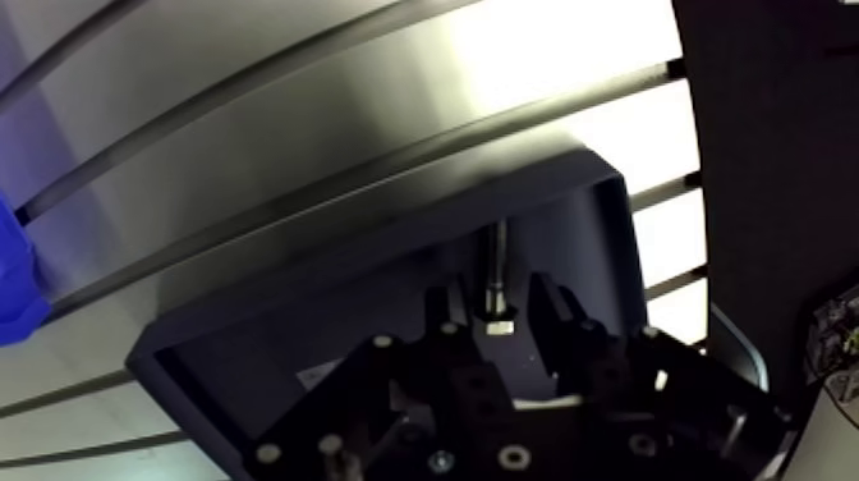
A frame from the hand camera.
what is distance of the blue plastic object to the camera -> 17.0 cm
